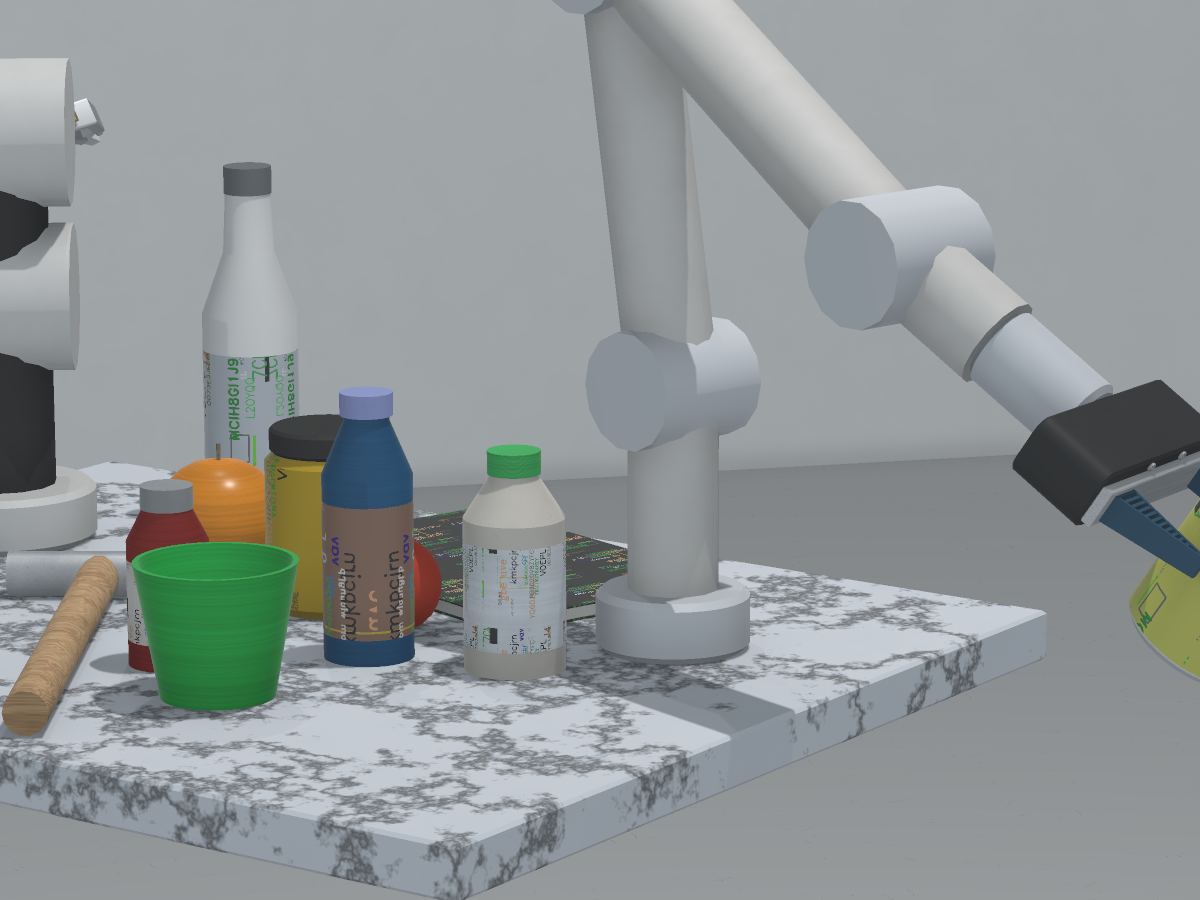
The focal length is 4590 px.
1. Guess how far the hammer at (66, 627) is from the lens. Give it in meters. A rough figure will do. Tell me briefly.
Roughly 2.6 m.
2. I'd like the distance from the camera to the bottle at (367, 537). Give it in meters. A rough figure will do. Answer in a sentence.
That's 2.6 m.
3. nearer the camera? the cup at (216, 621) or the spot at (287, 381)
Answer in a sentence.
The cup at (216, 621) is nearer the lens.
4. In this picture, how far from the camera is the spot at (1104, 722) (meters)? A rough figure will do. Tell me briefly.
Looks like 5.1 m.
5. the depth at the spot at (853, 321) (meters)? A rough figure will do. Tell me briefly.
Somewhere near 2.4 m.
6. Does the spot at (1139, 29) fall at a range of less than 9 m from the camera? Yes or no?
Yes
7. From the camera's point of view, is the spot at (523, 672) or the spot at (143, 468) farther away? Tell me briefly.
The spot at (143, 468), by depth.
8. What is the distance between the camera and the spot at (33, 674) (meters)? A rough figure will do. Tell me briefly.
Depth: 2.5 m.
